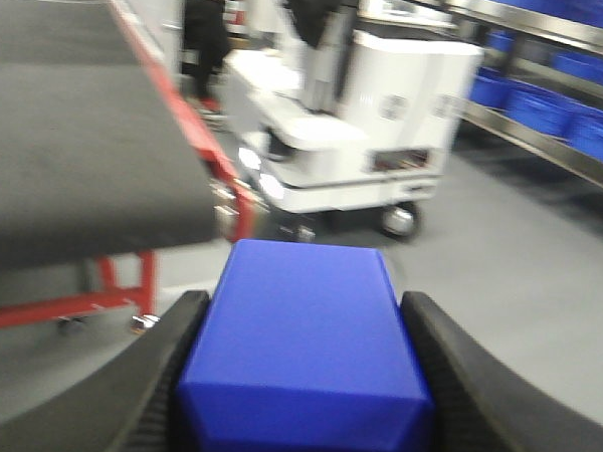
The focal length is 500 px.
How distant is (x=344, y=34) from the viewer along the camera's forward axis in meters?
1.660

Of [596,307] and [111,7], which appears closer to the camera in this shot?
[111,7]

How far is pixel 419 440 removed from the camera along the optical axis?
0.286ft

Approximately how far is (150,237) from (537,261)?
201.6 centimetres

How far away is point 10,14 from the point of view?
1.337 metres

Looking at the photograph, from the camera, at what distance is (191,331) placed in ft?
0.333

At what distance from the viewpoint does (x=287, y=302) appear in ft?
0.378

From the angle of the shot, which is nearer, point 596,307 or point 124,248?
point 124,248

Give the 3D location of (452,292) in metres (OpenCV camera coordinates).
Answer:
(0.586, 0.258, 1.943)

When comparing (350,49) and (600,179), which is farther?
(600,179)

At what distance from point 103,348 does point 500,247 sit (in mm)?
1733

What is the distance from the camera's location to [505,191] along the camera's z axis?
288.5 centimetres

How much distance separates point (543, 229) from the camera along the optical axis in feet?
8.280

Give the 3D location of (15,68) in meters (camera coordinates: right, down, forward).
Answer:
(-0.545, -0.301, 0.954)

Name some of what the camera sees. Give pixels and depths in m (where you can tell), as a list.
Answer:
- conveyor [76, 150]: 0.719 m
- blue block [303, 331]: 0.104 m
- shelf [534, 22]

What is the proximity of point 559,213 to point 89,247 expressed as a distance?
8.756ft

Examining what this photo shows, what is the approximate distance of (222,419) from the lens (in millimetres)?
87

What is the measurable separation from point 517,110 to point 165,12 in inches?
93.97
